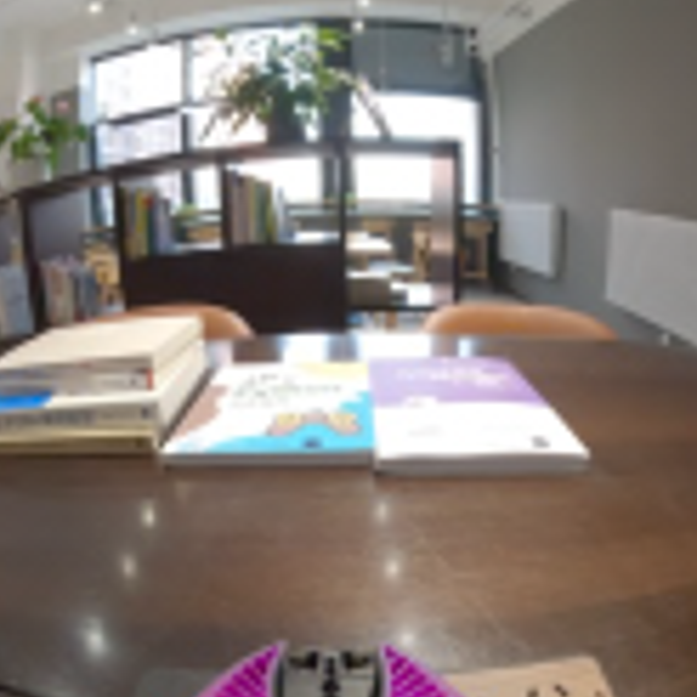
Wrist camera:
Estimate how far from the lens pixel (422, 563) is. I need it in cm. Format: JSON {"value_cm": 29.6}
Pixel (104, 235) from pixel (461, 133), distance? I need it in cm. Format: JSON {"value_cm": 454.0}
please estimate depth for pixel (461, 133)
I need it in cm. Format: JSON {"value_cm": 584.5}
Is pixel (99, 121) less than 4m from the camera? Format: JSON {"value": false}
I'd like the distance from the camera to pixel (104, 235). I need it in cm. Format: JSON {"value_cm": 540.7}
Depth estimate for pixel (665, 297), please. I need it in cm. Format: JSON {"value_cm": 265.4}
